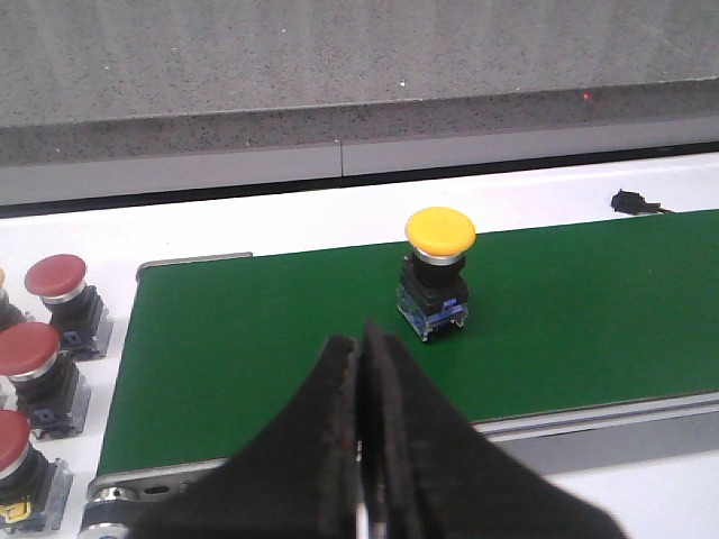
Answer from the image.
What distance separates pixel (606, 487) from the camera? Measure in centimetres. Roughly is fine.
34
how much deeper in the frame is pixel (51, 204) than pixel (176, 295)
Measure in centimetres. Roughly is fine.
18
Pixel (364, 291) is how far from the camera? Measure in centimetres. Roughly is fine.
37
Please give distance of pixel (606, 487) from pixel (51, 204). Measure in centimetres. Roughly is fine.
53
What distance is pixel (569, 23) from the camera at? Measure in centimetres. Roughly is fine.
65
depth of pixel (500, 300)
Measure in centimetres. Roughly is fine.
36
